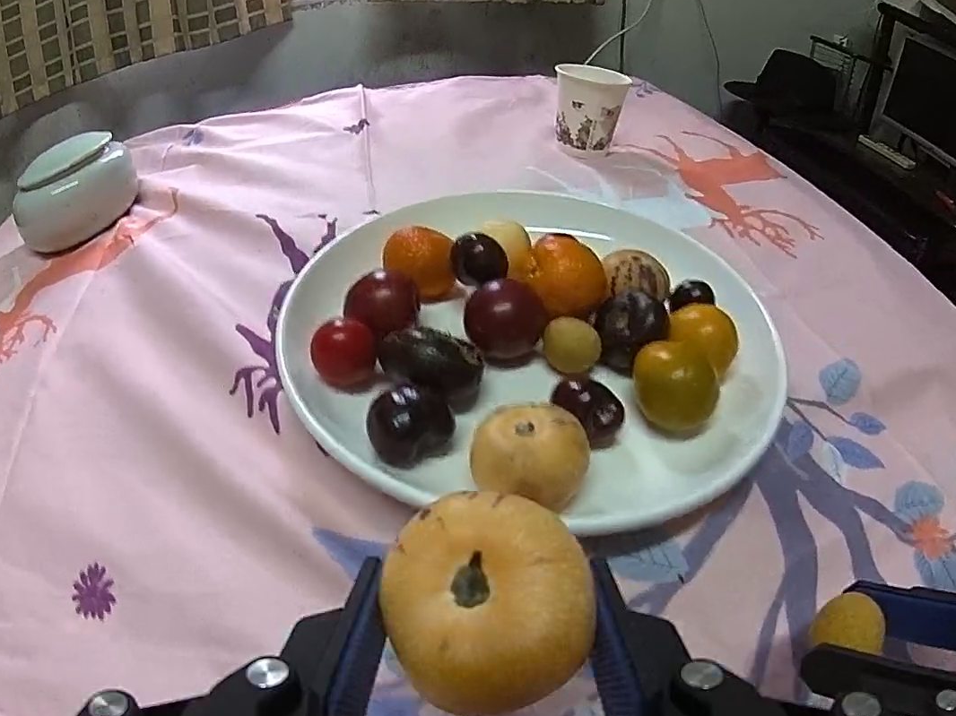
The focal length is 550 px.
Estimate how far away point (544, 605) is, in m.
0.09
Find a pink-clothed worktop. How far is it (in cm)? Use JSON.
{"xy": [123, 487], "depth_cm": 22.5}
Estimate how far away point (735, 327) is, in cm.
27.8
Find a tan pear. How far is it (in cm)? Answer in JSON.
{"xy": [487, 608], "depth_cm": 9.5}
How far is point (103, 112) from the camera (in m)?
0.81
